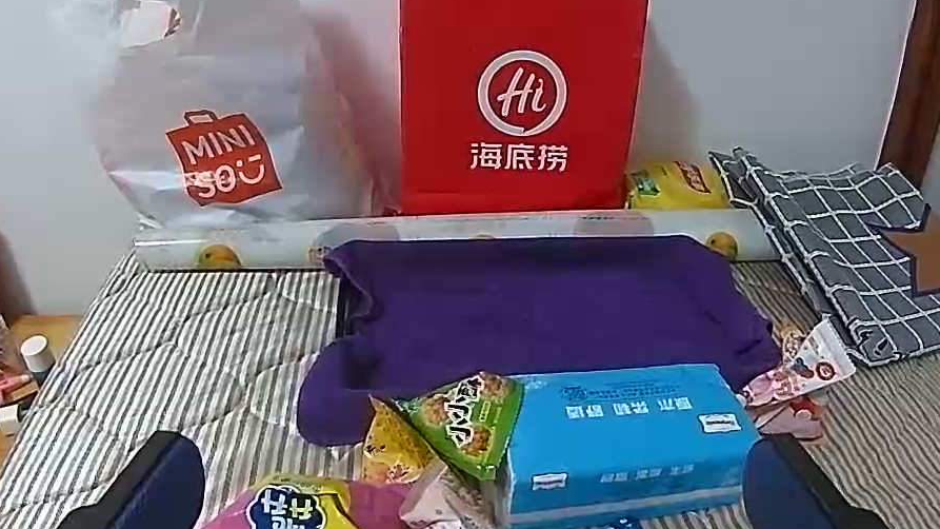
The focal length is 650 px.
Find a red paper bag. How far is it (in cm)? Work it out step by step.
Location: (523, 60)
Endpoints: (400, 72), (639, 72)
Size in pixels = 639 − 400 = 239 px
Real size ≈ 22.6 cm
Distance from the camera = focal length × real size ÷ size in pixels = 650 × 22.6 ÷ 239 = 61.5 cm
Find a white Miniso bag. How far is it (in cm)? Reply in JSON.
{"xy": [213, 108], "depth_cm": 52.1}
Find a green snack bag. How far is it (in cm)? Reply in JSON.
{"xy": [464, 416], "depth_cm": 35.4}
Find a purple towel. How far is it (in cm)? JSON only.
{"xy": [435, 312], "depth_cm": 54.0}
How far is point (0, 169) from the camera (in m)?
0.662
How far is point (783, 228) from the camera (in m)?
0.621
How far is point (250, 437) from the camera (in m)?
0.408
